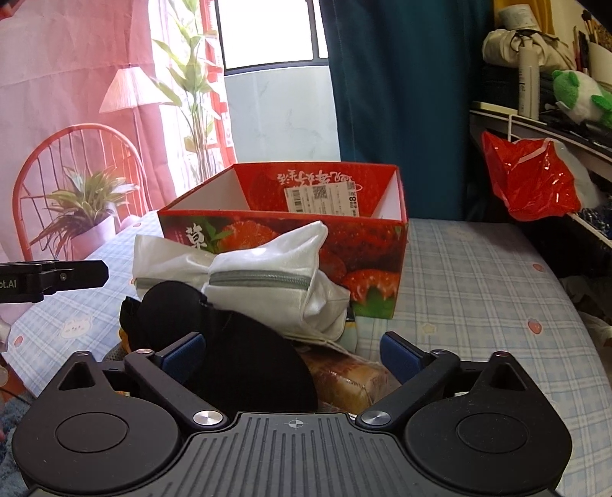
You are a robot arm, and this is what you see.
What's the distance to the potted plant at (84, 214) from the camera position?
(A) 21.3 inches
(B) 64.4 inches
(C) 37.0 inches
A
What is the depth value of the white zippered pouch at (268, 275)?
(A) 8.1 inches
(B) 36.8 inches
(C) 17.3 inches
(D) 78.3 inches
A
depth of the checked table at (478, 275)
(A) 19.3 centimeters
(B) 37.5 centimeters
B
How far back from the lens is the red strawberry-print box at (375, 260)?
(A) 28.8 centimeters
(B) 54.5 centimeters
A
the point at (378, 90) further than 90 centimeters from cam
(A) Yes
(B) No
B
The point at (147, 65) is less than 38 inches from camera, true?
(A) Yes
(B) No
A
